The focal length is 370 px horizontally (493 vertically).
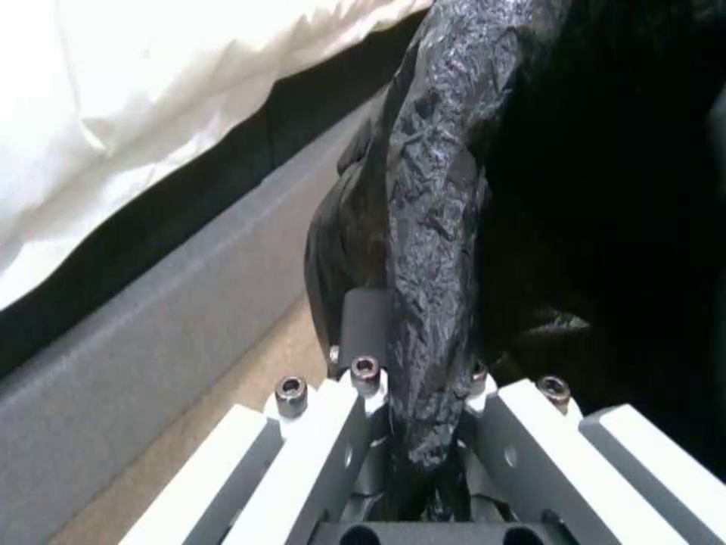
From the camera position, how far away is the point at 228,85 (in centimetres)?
38.1

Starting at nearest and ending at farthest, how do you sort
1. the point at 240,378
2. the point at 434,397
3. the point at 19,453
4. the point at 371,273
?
the point at 434,397
the point at 371,273
the point at 19,453
the point at 240,378

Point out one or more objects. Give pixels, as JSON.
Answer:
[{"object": "crinkled bag", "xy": [439, 189]}]

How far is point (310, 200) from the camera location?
62.1 centimetres

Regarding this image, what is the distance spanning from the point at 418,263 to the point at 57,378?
41.0cm

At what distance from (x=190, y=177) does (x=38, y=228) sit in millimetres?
174

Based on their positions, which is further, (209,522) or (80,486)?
(80,486)

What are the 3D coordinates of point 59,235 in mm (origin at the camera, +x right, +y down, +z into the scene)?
(-236, -24, 283)

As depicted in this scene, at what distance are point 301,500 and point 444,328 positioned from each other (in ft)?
0.150

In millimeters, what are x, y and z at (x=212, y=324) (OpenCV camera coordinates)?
(-207, 48, 500)

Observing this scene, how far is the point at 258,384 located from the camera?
56.3 centimetres

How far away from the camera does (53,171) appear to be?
26.1 cm

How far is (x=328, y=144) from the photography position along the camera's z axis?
26.10 inches

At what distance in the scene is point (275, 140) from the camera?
53.7 centimetres

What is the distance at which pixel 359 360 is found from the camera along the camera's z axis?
10.4 cm

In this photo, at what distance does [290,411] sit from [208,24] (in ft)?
1.095

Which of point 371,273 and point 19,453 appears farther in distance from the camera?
point 19,453

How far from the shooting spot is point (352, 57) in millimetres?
639
